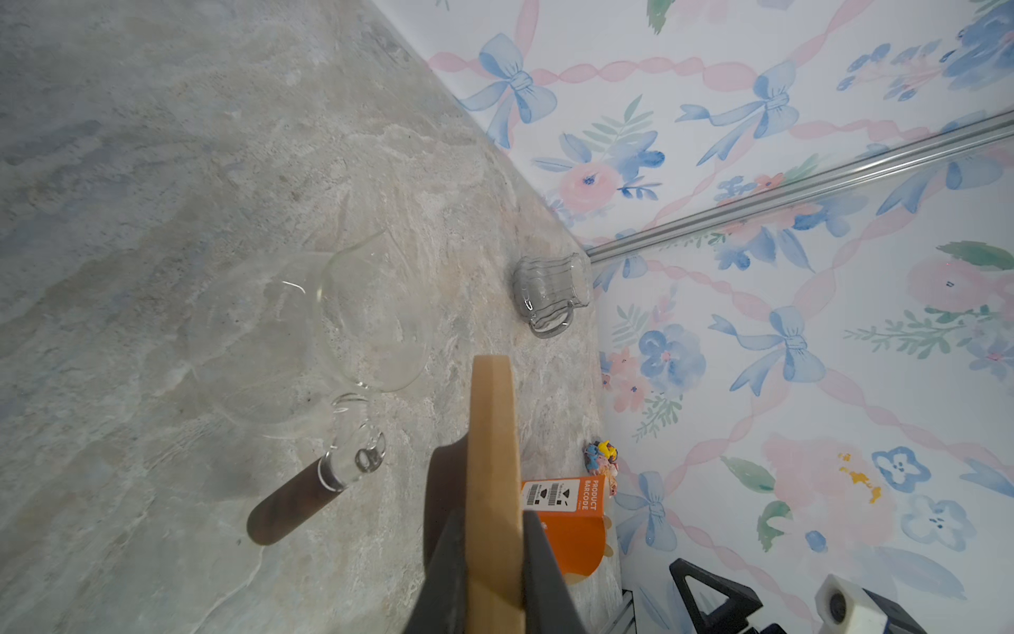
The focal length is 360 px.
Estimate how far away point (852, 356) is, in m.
0.640
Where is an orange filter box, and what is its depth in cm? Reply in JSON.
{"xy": [568, 503], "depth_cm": 40.7}
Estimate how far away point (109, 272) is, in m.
0.185
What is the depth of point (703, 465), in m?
0.725
